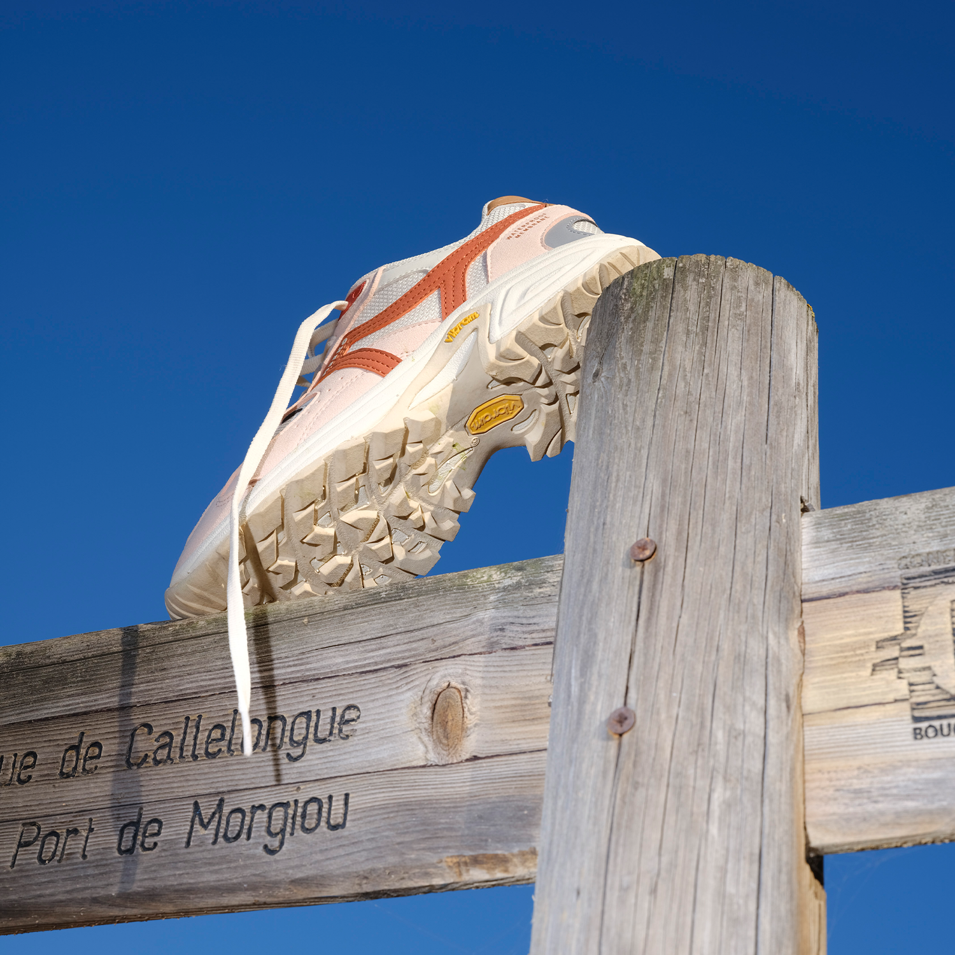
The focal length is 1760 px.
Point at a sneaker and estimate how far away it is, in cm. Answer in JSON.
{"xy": [407, 410], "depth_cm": 77.8}
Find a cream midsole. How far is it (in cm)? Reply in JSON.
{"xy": [391, 389], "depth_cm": 78.4}
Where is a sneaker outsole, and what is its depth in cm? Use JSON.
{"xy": [414, 462], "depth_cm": 78.9}
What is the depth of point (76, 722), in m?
0.68
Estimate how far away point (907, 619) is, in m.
0.56
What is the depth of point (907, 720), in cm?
54.1
